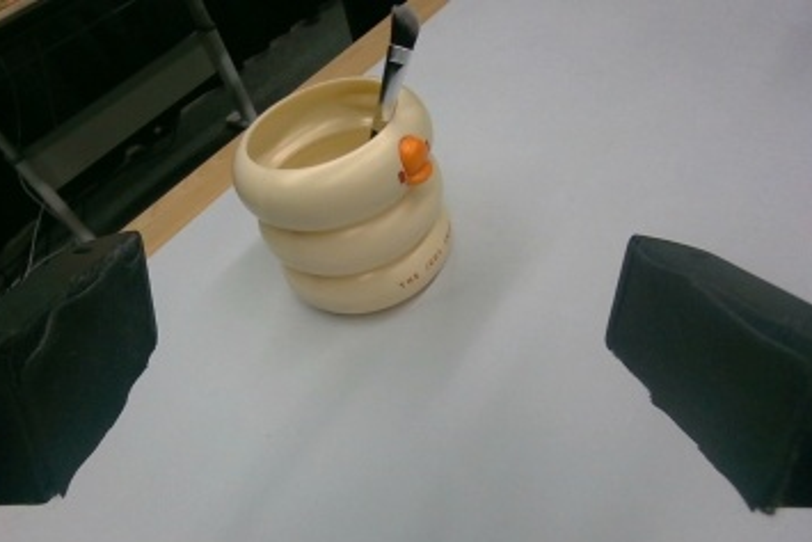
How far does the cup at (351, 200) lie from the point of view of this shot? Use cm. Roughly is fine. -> 22
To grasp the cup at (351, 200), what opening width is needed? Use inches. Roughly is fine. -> 4
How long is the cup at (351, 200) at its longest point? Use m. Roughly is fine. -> 0.13
